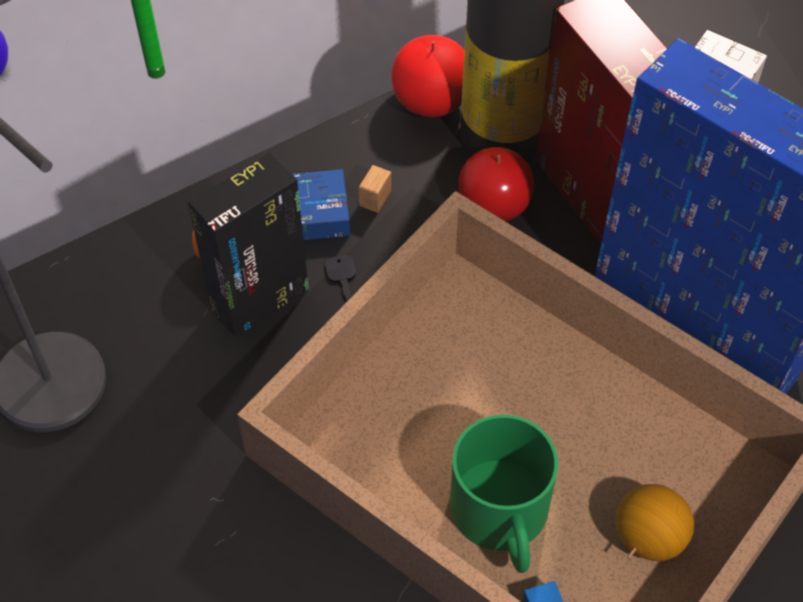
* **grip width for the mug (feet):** 0.3
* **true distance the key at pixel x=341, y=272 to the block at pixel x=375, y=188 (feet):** 0.3
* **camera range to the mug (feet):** 3.8
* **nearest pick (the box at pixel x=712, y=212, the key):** box
